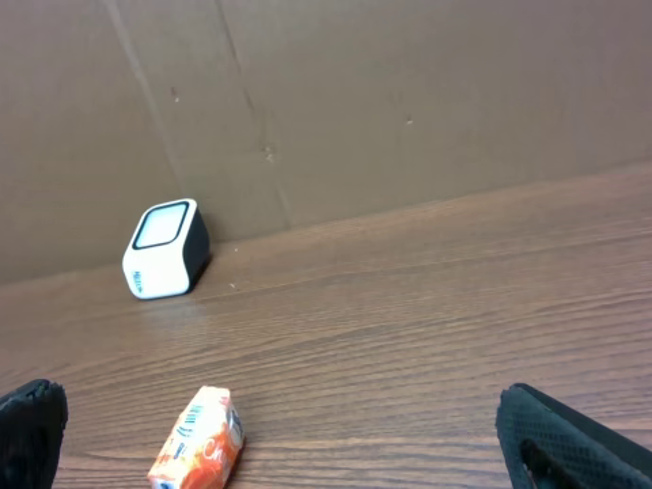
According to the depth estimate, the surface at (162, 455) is twenty-seven centimetres from the camera.
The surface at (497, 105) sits fifty-six centimetres from the camera.
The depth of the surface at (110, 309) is fifty-seven centimetres.
